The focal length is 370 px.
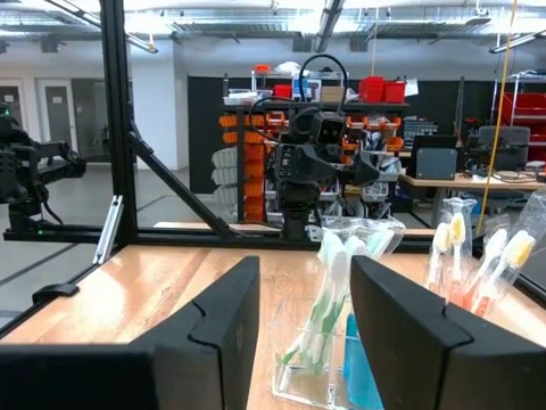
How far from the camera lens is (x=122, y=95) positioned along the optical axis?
723 millimetres

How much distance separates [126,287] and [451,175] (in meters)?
2.21

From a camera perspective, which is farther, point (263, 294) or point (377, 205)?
point (377, 205)

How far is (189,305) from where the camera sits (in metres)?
0.07

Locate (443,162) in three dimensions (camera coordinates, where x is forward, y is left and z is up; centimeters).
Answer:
(230.1, -106.1, 26.6)

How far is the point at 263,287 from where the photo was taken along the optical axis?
590mm

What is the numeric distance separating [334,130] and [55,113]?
5537 mm

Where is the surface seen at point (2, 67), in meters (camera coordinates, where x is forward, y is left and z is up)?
(4.912, 3.657, 1.854)

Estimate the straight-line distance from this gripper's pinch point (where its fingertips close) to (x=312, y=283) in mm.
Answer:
513

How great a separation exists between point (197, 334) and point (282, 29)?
5.33 m

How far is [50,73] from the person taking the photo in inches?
194.75

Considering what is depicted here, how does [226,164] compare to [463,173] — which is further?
[226,164]

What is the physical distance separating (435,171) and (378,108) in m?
0.53

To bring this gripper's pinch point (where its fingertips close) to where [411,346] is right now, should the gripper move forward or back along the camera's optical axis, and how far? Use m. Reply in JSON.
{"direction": "back", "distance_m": 0.039}

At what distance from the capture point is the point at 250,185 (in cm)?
287.2

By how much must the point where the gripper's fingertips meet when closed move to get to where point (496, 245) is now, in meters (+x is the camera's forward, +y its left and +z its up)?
(0.249, -0.208, -0.020)

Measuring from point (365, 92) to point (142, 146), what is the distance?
195.2 centimetres

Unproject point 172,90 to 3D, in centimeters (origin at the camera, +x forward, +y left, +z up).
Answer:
(534.7, 146.9, 166.4)

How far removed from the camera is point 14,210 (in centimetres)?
78.2

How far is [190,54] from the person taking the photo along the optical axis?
5260mm

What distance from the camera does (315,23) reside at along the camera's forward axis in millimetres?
4641

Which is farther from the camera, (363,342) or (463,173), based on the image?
(463,173)

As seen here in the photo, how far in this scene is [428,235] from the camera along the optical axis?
2.725 ft

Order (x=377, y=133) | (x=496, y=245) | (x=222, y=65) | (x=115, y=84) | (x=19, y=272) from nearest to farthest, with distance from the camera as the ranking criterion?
(x=496, y=245)
(x=115, y=84)
(x=377, y=133)
(x=19, y=272)
(x=222, y=65)

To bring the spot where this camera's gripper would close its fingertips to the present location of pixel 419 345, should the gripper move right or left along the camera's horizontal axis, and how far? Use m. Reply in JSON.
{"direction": "right", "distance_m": 0.017}

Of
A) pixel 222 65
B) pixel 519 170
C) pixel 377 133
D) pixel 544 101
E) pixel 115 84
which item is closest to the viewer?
pixel 115 84

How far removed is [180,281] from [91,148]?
17.058ft
